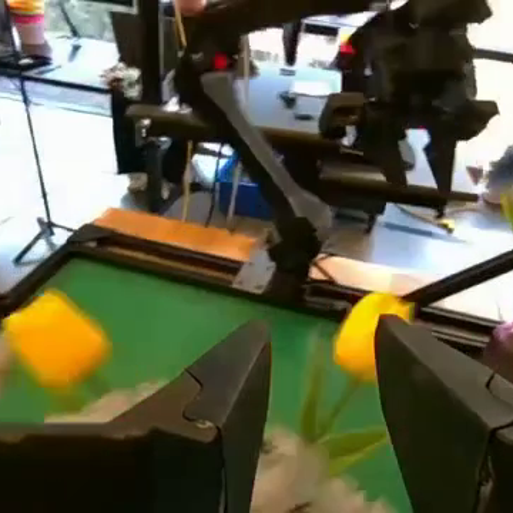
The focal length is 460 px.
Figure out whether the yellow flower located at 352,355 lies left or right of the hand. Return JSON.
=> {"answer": "right"}
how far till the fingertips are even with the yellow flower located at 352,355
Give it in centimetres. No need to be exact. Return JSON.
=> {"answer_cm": 10}
